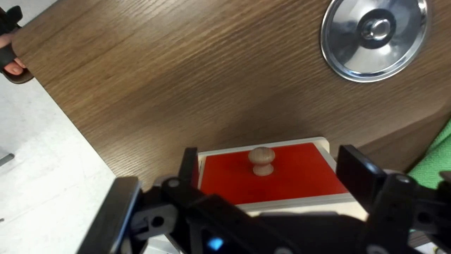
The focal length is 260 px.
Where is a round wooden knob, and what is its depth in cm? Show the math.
Position in the image: (262, 155)
Endpoints: (258, 147), (268, 174)
Apparent span = sqrt((268 - 258)**2 + (174 - 147)**2) = 29 px
True span ~ 2.5 cm
Distance = focal length * true span / apparent span = 260 * 2.5 / 29 = 22.4 cm
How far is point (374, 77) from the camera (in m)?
0.242
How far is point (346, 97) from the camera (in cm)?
25.6
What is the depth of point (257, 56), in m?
0.246
